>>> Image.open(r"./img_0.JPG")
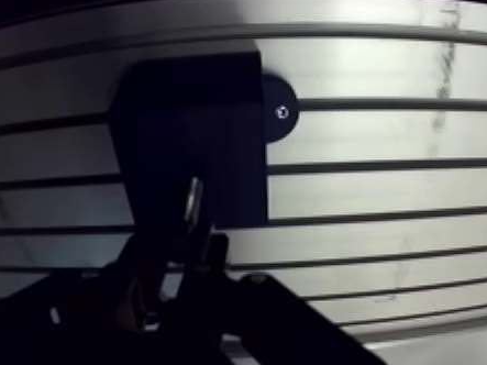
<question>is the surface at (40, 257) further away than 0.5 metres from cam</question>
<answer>no</answer>
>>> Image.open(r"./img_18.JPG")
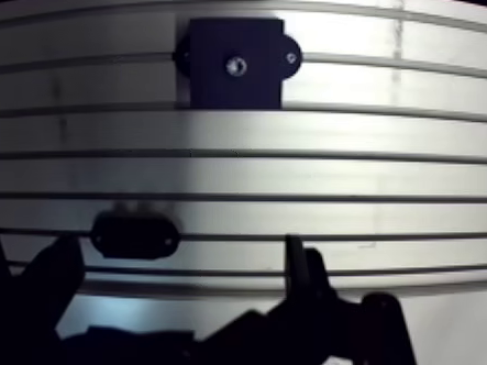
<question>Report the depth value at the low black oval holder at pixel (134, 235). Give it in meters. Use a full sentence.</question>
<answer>The camera's distance to the low black oval holder at pixel (134, 235) comes out to 0.456 metres.</answer>
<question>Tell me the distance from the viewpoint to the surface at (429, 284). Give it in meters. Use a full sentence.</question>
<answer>The surface at (429, 284) appears at a camera distance of 0.498 metres.</answer>
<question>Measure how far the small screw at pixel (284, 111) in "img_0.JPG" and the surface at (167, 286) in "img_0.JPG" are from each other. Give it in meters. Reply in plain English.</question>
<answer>Straight-line distance, the small screw at pixel (284, 111) in "img_0.JPG" to the surface at (167, 286) in "img_0.JPG": 0.198 metres.</answer>
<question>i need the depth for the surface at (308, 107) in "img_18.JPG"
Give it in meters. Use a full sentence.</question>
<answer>The camera's distance to the surface at (308, 107) in "img_18.JPG" comes out to 0.415 metres.</answer>
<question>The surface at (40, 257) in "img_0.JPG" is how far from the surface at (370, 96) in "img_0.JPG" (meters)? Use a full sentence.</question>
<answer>The distance separating the surface at (370, 96) in "img_0.JPG" and the surface at (40, 257) in "img_0.JPG" is roughly 0.308 metres.</answer>
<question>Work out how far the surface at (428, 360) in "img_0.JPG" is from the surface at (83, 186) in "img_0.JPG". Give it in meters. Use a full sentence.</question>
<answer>Going straight from the surface at (428, 360) in "img_0.JPG" to the surface at (83, 186) in "img_0.JPG" covers 0.442 metres.</answer>
